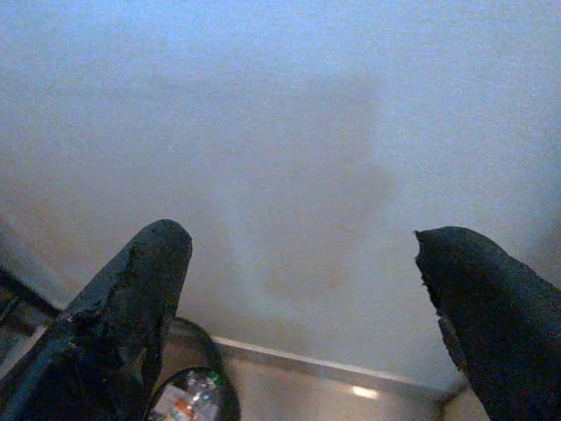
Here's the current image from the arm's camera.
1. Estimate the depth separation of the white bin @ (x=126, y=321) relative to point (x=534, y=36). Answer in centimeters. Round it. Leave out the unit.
not found
2. Find the distance between the bin and the camera. Answer in centimeters. Round it. Leave out the unit.
72
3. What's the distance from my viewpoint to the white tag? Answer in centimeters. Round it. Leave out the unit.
not in the image
